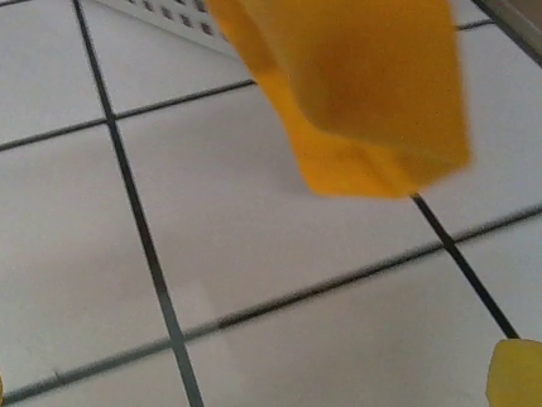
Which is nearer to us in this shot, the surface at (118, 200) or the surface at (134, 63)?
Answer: The surface at (118, 200)
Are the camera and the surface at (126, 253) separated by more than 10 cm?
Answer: Yes
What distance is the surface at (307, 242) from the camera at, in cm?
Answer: Roughly 17.8 cm
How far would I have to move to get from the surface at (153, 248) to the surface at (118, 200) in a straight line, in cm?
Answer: Roughly 2.5 cm
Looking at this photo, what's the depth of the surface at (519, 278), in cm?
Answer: Roughly 17.6 cm
